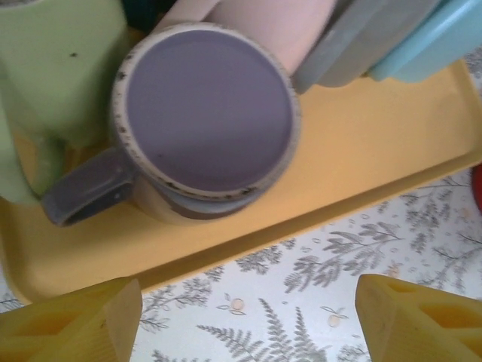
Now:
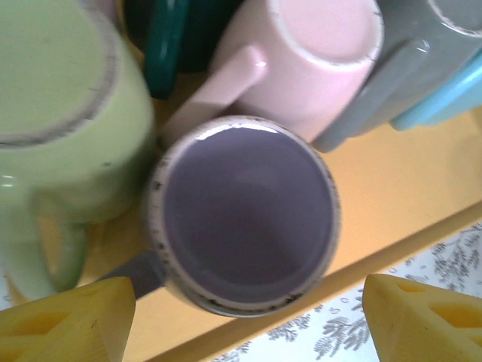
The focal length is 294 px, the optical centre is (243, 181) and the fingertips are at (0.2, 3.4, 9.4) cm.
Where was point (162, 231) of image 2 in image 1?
[124, 117]
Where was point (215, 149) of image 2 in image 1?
[181, 48]
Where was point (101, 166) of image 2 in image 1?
[69, 57]
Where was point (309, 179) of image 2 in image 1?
[270, 86]
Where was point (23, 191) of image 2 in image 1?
out of view
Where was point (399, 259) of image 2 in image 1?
[371, 203]
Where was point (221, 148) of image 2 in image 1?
[187, 48]
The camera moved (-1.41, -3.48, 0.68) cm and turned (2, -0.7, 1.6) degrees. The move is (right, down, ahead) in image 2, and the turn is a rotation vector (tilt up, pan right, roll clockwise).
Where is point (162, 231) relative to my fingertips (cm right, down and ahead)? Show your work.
Same point in image 1: (124, 117)
Lens distortion: small
Without the rotation = (124, 117) rotated by (-2, 0.7, -1.6) degrees = (127, 131)
Disparity in y = 131 - 231 = -100 px
Pixels from centre = 131 - 181 = -50 px
Depth = (focal length · move down - pixels from centre · move ahead) / disparity = (294 · (-3.48) - (-50) · 0.68) / (-100) = (-1023.12 - (-34)) / (-100) = -989.12 / (-100) = 9.9 cm
Right of the camera = (x - centre x) · depth / focal length = (162 - 243) · 9.9 / 294 = -2.7 cm
Down from the camera = (y - centre y) · depth / focal length = (231 - 181) · 9.9 / 294 = 1.7 cm
From the fingertips = (right, down, depth) - fingertips = (-2.7, 1.7, 9.9) - (0.2, 3.4, 9.4) = (-2.9, -1.7, 0.5) cm
Between the fingers? maybe
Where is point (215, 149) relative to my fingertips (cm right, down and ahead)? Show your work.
Same point in image 1: (181, 48)
Lens distortion: small
Without the rotation = (181, 48) rotated by (-2, 0.7, -1.6) degrees = (182, 62)
Disparity in y = 62 - 149 = -87 px
Pixels from centre = 62 - 181 = -119 px
Depth = (focal length · move down - pixels from centre · move ahead) / disparity = (294 · (-3.48) - (-119) · 0.68) / (-87) = (-1023.12 - (-80.92)) / (-87) = -942.2 / (-87) = 10.8 cm
Right of the camera = (x - centre x) · depth / focal length = (215 - 243) · 10.8 / 294 = -1.0 cm
Down from the camera = (y - centre y) · depth / focal length = (149 - 181) · 10.8 / 294 = -1.2 cm
From the fingertips = (right, down, depth) - fingertips = (-1.0, -1.2, 10.8) - (0.2, 3.4, 9.4) = (-1.2, -4.6, 1.4) cm
Between the fingers? no
